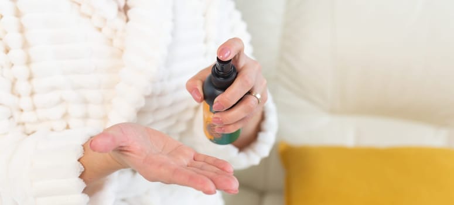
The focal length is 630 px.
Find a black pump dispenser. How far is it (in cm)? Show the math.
Position in the image: (211, 92)
Edge pixels: (215, 143), (219, 59)
Apparent size = sqrt((219 - 215)^2 + (143 - 59)^2) = 84 px
True size: about 11.5 cm
Distance from the camera = focal length * true size / apparent size = 630 * 11.5 / 84 = 86.2 cm
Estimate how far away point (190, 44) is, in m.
1.006
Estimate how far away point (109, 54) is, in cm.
96.4
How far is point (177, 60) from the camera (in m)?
1.000
